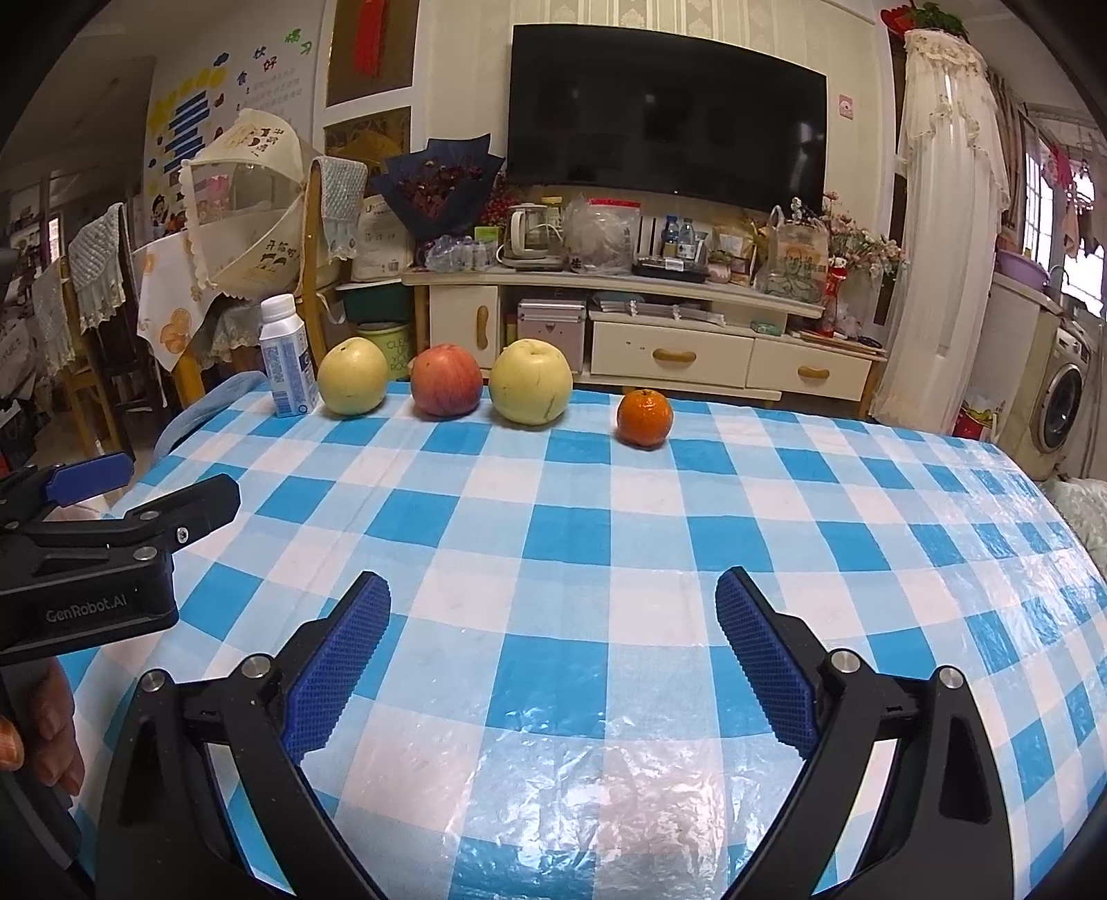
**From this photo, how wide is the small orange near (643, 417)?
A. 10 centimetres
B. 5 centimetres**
B

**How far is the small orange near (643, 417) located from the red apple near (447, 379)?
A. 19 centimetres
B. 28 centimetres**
A

